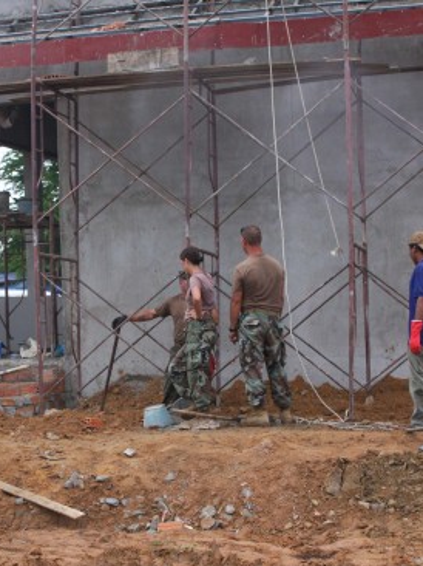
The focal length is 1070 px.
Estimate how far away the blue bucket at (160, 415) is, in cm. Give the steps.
Opposite edges: (142, 416), (173, 416)
Real size ≈ 27.4 cm
Apparent size = 173 - 142 = 31 px
Distance from the camera = focal length × real size / apparent size = 1070 × 27.4 / 31 = 945.7 cm
